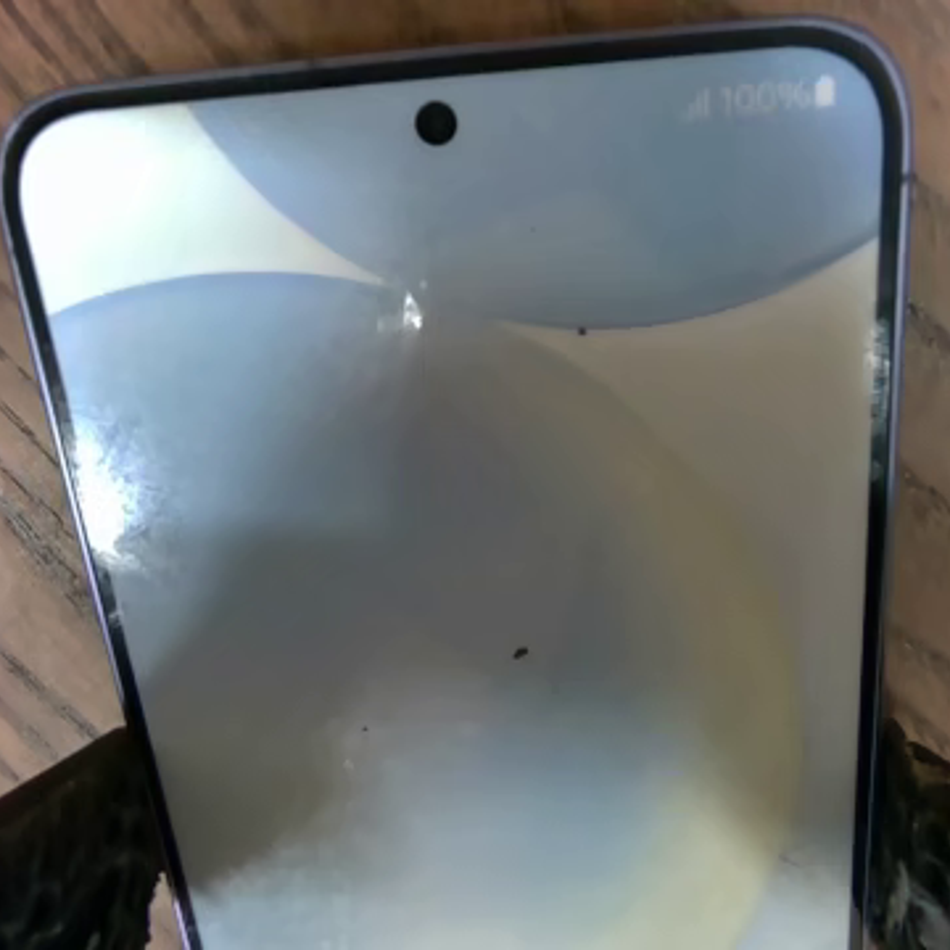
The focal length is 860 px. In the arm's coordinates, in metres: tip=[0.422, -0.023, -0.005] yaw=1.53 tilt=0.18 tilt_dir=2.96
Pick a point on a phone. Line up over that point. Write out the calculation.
Phone: pixel (463, 294)
Where the gripper would land: (519, 779)
Offset right in the image ~ -0.005 m
Offset up in the image ~ 0.054 m
Image right, in the arm's axes = (cos(yaw), sin(yaw)) = (cos(1.53), sin(1.53)) = (0.041, 0.999)
Image up, in the arm's axes = (-sin(yaw), cos(yaw)) = (-0.999, 0.041)
Move = offset right * image right + offset up * image up = -0.005 * (0.041, 0.999) + 0.054 * (-0.999, 0.041) = (-0.054, -0.003) m
New position = tip + move = (0.422, -0.023) + (-0.054, -0.003) = (0.368, -0.026) m
Length of the move = sqrt((-0.054)**2 + (-0.003)**2) = 0.054 m
Lined up before moving (within 0.02 m)? 0.054 >= 0.02, so no
